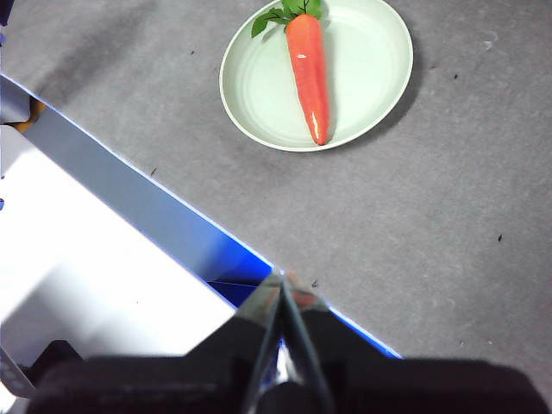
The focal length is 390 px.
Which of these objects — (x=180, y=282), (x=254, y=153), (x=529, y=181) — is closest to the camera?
(x=529, y=181)

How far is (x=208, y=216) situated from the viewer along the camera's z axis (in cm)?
39.4

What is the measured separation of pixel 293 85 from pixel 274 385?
37.8cm

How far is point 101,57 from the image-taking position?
19.80 inches

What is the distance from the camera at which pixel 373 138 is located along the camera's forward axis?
38.3cm

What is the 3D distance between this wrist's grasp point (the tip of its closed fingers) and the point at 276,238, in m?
0.239

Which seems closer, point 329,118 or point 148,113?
point 329,118

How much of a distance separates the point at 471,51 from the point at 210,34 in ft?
0.962

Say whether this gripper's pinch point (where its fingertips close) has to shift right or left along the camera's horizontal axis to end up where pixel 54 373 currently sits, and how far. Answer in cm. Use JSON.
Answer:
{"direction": "left", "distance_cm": 3.2}

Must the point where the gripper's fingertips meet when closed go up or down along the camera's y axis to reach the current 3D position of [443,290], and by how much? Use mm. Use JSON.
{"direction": "down", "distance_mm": 44}

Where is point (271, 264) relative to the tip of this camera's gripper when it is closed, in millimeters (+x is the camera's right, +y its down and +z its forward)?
(-11, 29, 232)

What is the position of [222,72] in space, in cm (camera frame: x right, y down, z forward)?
(-6.5, -14.3, 42.0)

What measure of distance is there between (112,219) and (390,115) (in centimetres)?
31.0

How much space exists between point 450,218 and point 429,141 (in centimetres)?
7.7

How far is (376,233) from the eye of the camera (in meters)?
0.353

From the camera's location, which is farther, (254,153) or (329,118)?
(254,153)

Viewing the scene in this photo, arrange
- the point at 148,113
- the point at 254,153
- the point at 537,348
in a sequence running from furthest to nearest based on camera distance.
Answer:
the point at 148,113, the point at 254,153, the point at 537,348

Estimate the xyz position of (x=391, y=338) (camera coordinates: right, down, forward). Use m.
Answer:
(0.089, 0.110, 0.323)

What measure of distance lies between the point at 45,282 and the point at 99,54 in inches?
11.52

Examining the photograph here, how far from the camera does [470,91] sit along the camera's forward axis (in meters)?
0.374

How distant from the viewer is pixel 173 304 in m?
0.373

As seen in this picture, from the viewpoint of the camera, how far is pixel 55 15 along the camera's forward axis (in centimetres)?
55.1

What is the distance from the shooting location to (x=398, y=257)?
34.2 centimetres

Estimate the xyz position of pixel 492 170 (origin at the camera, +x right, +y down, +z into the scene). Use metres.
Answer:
(0.185, -0.031, 0.345)

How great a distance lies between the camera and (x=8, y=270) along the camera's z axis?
0.422 meters

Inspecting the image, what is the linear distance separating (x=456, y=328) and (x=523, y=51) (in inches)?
10.62

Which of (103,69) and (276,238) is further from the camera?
(103,69)
